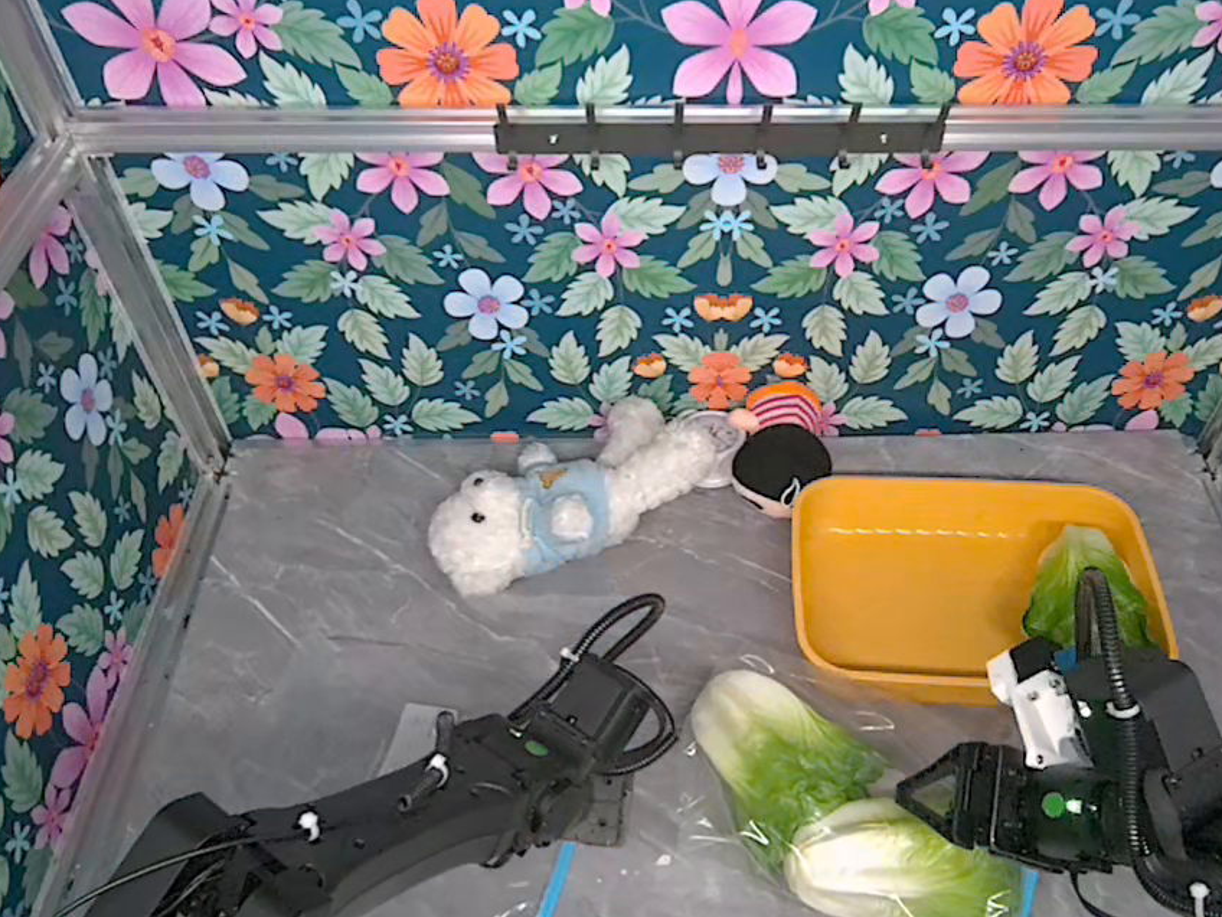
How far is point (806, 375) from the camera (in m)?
1.190
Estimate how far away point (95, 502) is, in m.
1.045
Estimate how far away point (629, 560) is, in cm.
110.0
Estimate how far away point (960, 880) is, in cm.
82.4
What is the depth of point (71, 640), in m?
1.002
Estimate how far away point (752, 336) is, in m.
1.154
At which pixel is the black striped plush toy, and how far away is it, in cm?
(781, 446), 113.4 cm
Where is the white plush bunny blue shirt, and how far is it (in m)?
(487, 531), 1.040 m
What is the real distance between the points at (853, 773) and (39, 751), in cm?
72.3
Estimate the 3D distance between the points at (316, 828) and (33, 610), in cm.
60.5
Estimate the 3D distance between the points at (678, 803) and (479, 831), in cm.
31.9
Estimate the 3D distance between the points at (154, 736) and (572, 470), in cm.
47.6
